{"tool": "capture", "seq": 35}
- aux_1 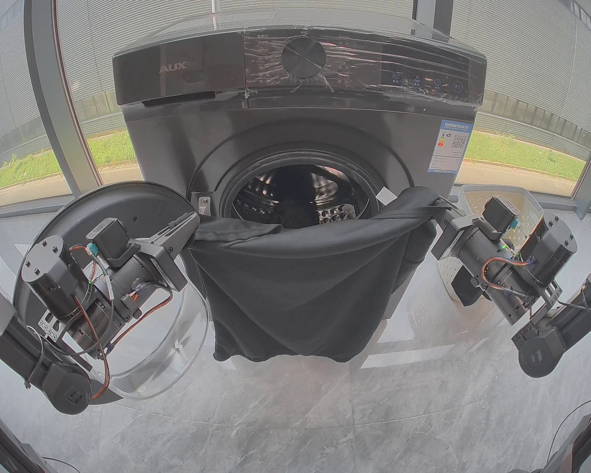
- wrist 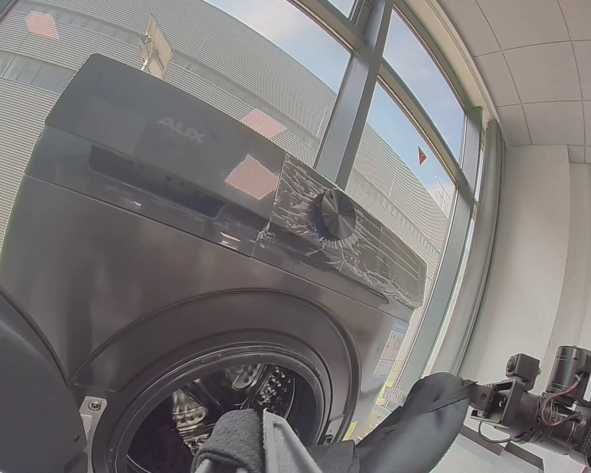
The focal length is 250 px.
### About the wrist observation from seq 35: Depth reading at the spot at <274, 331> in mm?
282

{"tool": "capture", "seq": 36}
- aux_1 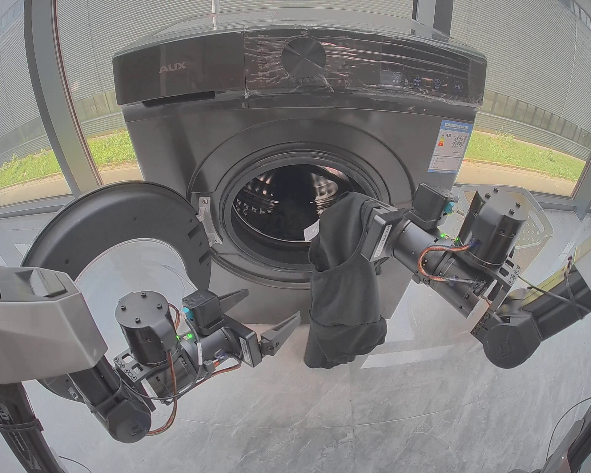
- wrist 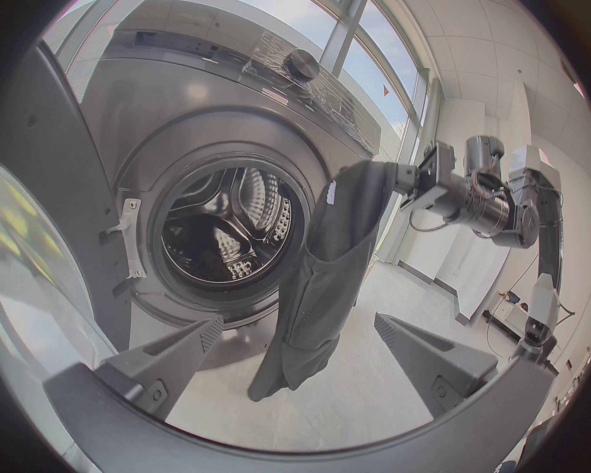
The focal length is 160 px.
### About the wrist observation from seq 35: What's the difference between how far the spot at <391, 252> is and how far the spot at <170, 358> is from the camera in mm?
183

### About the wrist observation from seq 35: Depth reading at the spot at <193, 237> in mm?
211

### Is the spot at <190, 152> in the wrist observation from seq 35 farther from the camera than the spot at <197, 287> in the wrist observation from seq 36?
Nope

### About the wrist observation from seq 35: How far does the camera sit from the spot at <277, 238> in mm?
259

